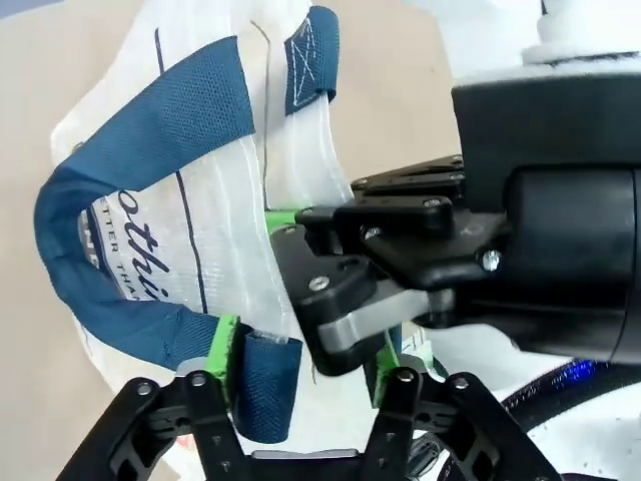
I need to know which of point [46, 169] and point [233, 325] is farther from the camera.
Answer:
Point [46, 169]
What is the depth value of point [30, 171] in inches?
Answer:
Approximately 10.7 inches
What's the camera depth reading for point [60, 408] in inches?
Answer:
Approximately 11.6 inches
